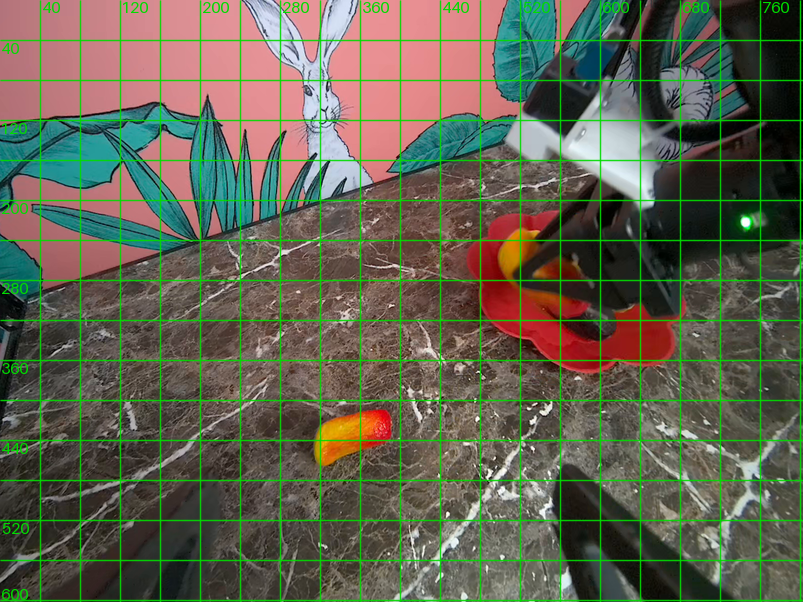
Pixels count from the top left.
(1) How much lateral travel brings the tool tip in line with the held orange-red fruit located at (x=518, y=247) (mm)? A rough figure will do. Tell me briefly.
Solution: My estimate is 122 mm to the right.
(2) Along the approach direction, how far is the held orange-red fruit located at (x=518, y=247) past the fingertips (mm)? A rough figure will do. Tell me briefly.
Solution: Roughly 228 mm ahead of the tips.
